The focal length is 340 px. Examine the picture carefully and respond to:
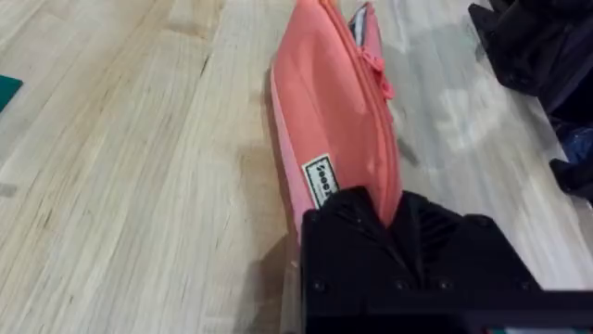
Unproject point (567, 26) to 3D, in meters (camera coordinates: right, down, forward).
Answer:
(0.355, -0.187, 0.438)

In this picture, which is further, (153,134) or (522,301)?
(153,134)

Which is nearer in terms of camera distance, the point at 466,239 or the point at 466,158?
the point at 466,239

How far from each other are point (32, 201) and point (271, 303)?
6.10 inches

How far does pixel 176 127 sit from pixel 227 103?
0.051 meters

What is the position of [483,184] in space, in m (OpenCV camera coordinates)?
(0.193, 0.014, 0.345)

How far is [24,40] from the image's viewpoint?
0.257 metres

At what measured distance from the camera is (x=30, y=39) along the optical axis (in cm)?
25.9

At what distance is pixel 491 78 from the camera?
1.559 feet

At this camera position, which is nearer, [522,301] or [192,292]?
[522,301]

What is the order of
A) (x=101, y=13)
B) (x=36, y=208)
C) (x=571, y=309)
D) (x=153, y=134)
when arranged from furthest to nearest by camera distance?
(x=101, y=13)
(x=153, y=134)
(x=36, y=208)
(x=571, y=309)

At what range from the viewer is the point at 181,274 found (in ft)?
0.672

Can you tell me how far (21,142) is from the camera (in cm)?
21.6

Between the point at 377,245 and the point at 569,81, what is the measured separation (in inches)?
19.81

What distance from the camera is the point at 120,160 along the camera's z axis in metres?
0.230

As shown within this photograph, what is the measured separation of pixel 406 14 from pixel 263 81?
29.7cm

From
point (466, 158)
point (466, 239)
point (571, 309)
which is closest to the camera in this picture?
point (571, 309)

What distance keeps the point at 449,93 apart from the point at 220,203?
0.326 meters

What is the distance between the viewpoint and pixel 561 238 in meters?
0.338

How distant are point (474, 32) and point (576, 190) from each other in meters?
0.291

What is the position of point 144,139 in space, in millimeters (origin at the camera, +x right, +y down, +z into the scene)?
(-108, -22, 245)

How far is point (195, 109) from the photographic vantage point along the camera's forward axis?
27.5cm

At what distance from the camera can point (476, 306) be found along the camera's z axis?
0.287ft
